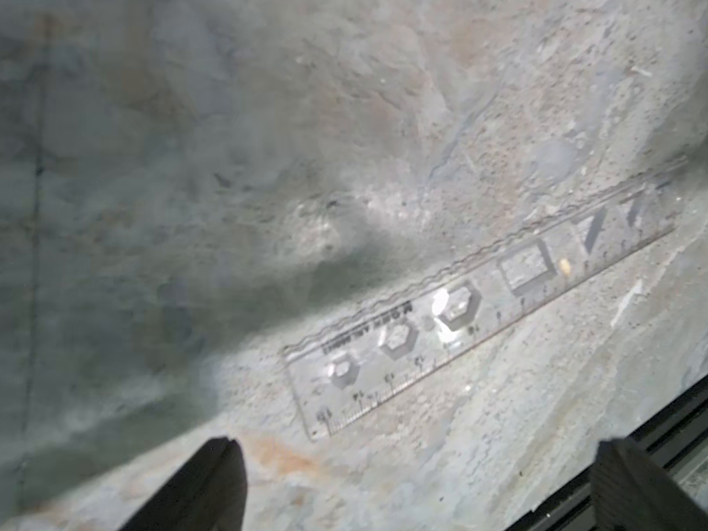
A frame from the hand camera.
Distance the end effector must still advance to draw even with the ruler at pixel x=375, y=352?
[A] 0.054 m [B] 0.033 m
B
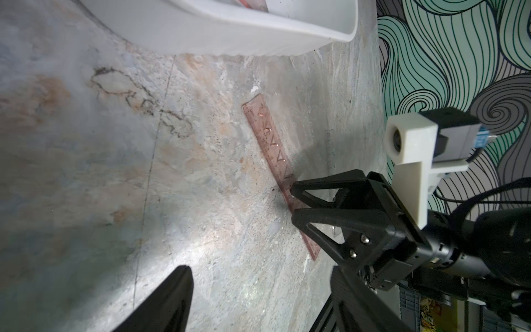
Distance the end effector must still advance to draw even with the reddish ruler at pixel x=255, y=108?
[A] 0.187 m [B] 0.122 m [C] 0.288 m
B
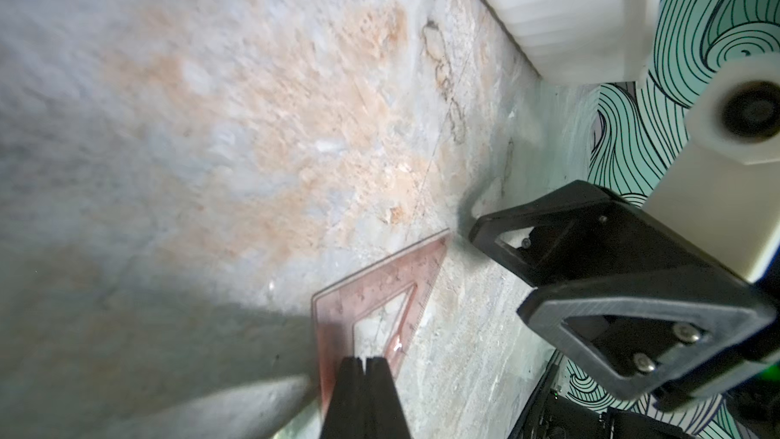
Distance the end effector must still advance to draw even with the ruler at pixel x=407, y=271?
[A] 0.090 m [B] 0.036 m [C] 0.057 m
B
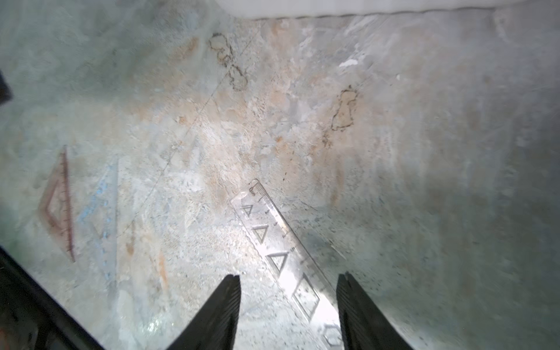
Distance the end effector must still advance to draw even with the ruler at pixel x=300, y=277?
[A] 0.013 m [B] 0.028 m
B
